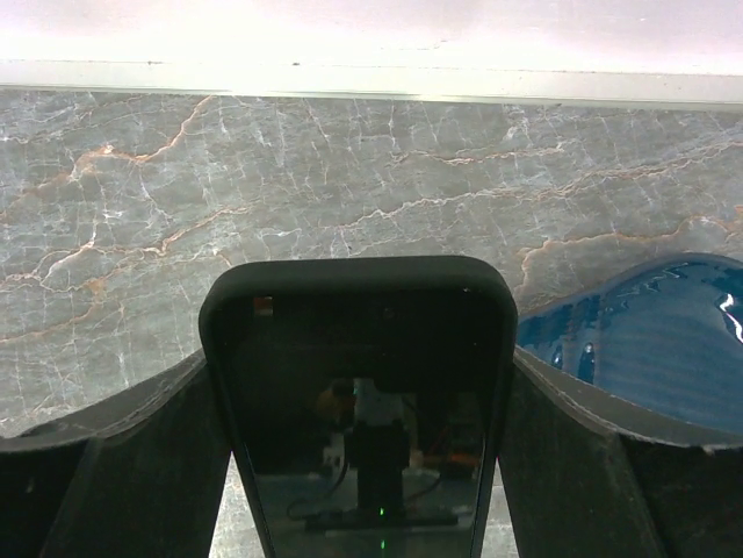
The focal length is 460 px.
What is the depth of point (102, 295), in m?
0.28
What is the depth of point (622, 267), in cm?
27.3
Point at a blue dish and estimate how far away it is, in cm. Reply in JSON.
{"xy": [654, 336], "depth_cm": 24.3}
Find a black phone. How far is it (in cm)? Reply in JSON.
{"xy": [360, 372], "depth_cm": 11.5}
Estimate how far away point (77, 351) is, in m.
0.27
